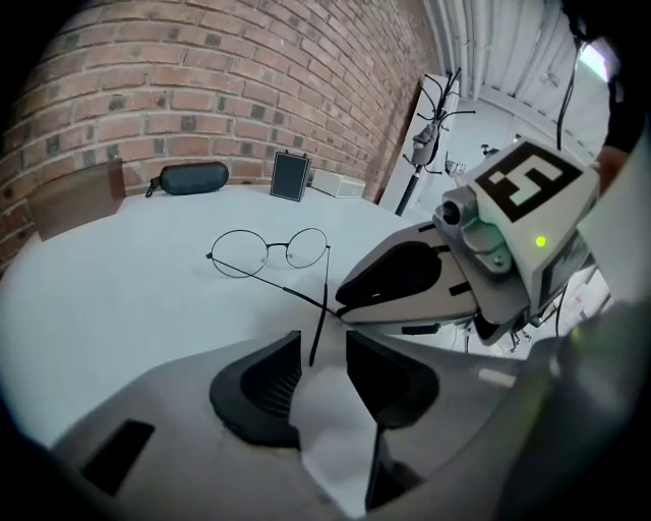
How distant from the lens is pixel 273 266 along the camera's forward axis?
18.0 cm

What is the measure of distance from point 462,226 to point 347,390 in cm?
14.7

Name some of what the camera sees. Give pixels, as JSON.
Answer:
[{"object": "glasses", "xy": [270, 249]}]

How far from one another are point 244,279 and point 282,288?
42mm

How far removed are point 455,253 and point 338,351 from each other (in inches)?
4.78

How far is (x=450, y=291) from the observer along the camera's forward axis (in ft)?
0.266

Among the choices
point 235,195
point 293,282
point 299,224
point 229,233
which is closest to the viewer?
point 293,282

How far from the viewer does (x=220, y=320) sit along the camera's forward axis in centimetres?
10.9

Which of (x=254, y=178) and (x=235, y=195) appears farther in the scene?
(x=254, y=178)

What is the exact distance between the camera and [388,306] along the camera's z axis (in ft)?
0.341

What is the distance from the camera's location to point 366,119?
0.662m

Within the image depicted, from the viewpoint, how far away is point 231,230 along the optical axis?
213 mm

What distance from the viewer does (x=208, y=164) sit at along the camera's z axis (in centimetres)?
27.6

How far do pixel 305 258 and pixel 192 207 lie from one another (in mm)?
254

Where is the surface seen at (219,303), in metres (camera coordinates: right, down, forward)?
(-0.096, 0.042, 0.120)

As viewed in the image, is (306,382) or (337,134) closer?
(306,382)

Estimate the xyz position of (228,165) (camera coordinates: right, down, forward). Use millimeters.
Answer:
(-291, -275, 373)

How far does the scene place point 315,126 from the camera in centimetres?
50.2
